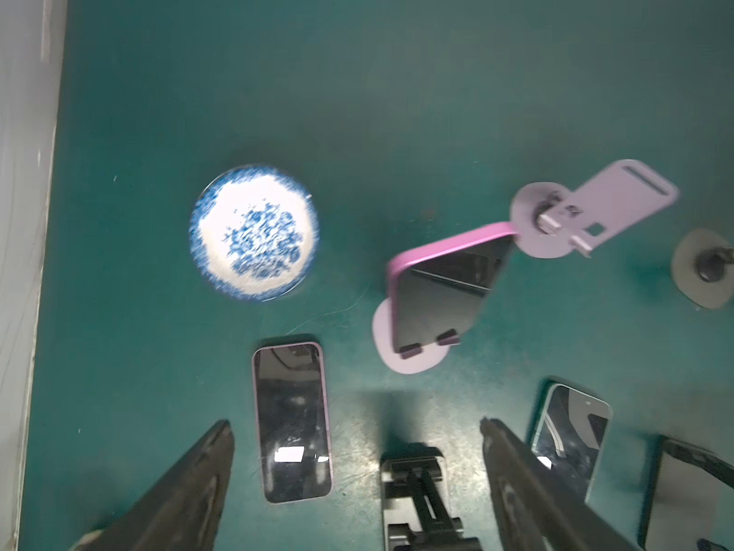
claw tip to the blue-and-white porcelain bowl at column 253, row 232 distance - 269 millimetres
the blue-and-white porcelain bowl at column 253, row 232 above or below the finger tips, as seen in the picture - above
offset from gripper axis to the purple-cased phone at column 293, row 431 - 66 millimetres to the left, 196 millimetres down
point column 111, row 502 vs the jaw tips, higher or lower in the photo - lower
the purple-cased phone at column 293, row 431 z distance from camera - 317 millimetres
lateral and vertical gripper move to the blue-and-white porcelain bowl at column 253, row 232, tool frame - 110 millimetres to the left, 29 millimetres down
